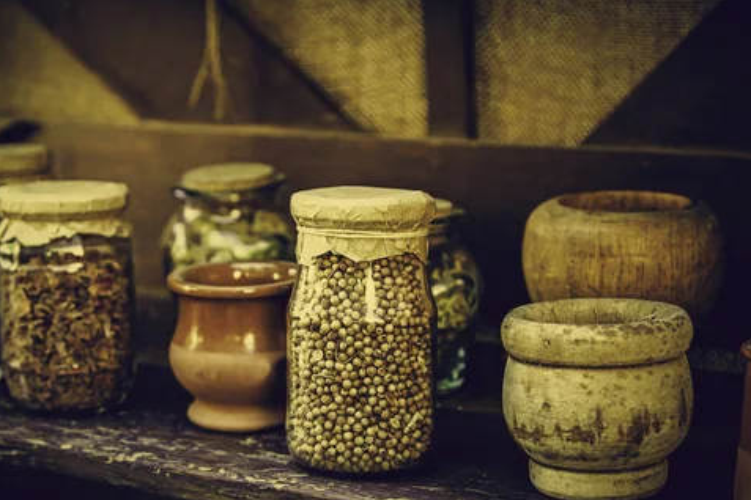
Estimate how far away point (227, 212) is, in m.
1.26
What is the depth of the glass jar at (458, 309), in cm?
119.6
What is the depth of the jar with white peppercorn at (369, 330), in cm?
109.0
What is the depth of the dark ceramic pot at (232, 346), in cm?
116.7
